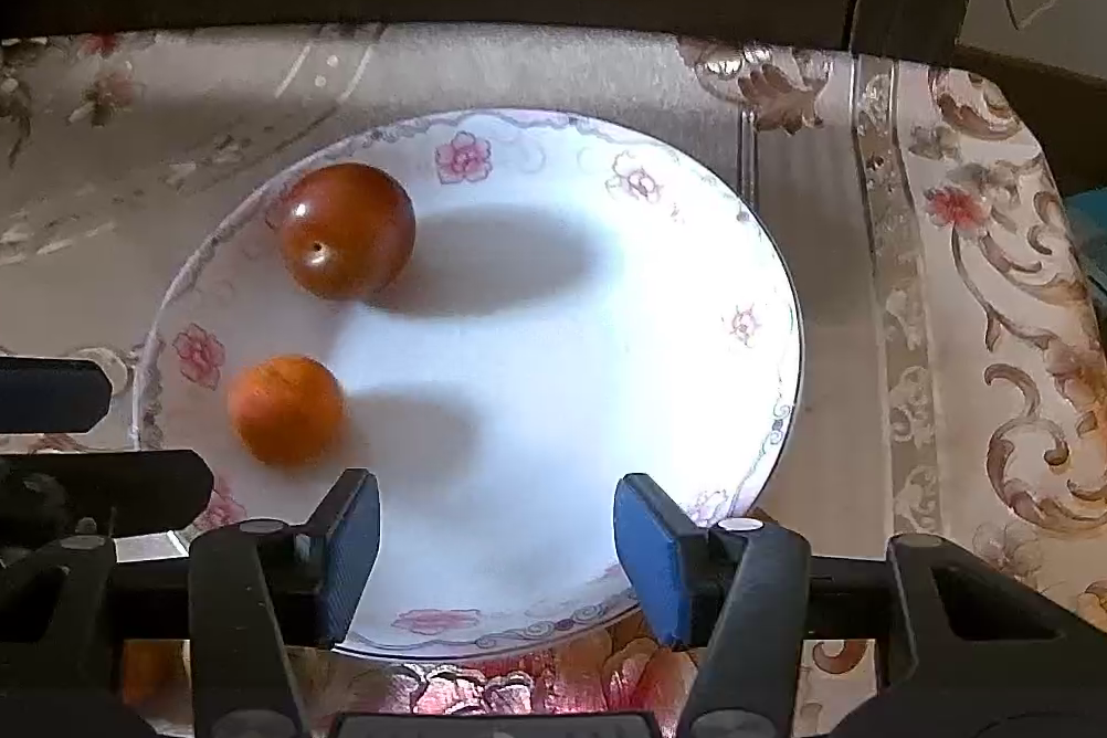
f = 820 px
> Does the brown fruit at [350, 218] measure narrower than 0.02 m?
No.
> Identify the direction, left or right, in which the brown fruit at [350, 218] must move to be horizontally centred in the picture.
Right.
